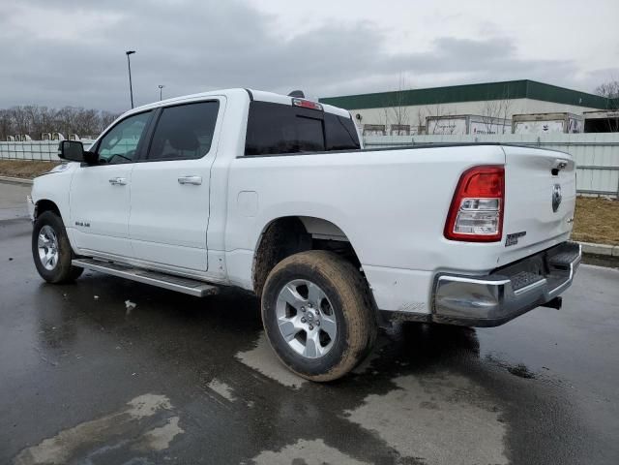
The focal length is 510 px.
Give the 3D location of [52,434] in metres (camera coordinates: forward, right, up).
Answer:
(2.95, -1.47, -1.16)

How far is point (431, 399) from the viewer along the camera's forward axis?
341 centimetres

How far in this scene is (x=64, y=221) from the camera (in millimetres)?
5820

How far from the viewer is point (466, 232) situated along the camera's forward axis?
2.85 metres

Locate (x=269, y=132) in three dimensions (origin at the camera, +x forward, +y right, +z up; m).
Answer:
(4.36, -0.34, 0.85)

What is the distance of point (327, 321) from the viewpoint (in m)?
3.48

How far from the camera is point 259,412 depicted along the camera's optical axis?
3209 mm

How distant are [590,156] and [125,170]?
1291cm

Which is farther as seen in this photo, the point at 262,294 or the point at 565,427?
the point at 262,294

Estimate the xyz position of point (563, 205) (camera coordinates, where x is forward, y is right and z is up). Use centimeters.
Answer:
(371, 183, 19)

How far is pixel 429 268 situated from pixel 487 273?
32 centimetres

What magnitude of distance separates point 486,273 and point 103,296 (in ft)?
14.4

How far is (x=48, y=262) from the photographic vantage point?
621 cm

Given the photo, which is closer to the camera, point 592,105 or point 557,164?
point 557,164

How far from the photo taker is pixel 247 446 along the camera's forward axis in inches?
112

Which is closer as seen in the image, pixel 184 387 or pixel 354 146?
pixel 184 387

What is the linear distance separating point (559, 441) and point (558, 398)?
1.90 feet

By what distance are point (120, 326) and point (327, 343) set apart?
7.28 ft

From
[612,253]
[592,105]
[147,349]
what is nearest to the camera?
[147,349]

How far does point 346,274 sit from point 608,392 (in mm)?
1975

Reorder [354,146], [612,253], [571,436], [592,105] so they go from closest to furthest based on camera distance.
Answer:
[571,436] → [354,146] → [612,253] → [592,105]

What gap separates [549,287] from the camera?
3.42 meters

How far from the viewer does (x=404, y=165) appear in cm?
298
